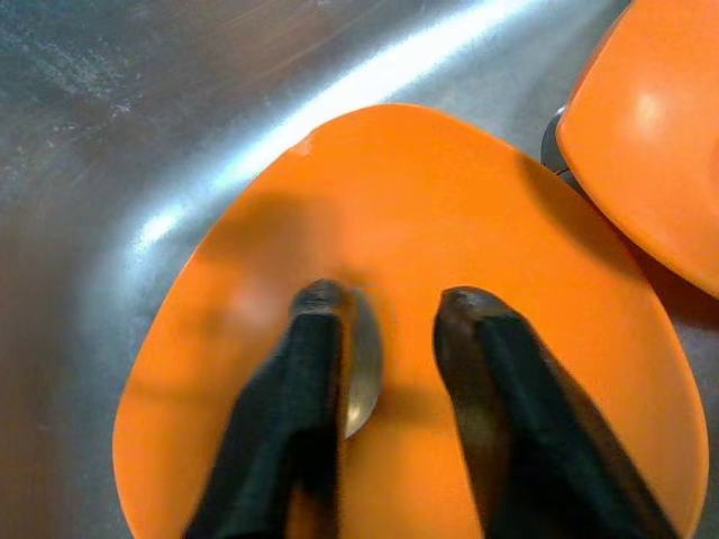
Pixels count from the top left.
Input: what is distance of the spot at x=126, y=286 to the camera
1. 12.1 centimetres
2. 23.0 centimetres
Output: 2.
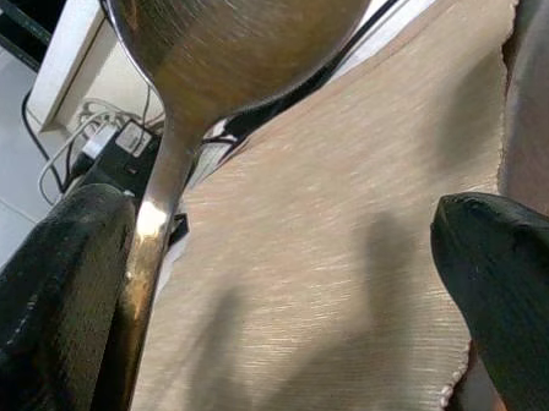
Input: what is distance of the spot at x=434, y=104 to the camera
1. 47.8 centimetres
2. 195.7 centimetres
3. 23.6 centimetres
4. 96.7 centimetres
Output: 3.
